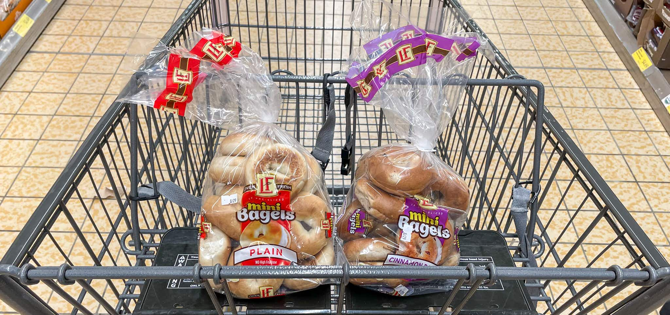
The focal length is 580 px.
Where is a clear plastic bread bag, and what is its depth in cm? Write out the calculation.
Pixel: (256, 177)
Edge pixels: (220, 33), (284, 292)
Size in pixels = sqrt((284 - 220)**2 + (292 - 33)**2) = 267 px
Actual size ~ 28.0 cm
Distance = focal length * actual size / size in pixels = 580 * 28.0 / 267 = 60.8 cm
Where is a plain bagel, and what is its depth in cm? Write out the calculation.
Pixel: (308, 225)
Edge pixels: (306, 257), (309, 194)
Size in pixels = sqrt((309 - 306)**2 + (257 - 194)**2) = 63 px
Actual size ~ 6.6 cm
Distance = focal length * actual size / size in pixels = 580 * 6.6 / 63 = 60.8 cm
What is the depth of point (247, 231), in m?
0.58
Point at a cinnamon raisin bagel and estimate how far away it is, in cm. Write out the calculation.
Pixel: (398, 169)
Edge pixels: (367, 160), (431, 178)
Size in pixels = sqrt((431 - 367)**2 + (178 - 160)**2) = 66 px
Actual size ~ 7.2 cm
Distance = focal length * actual size / size in pixels = 580 * 7.2 / 66 = 63.3 cm
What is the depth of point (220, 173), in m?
0.63
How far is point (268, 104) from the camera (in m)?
0.66
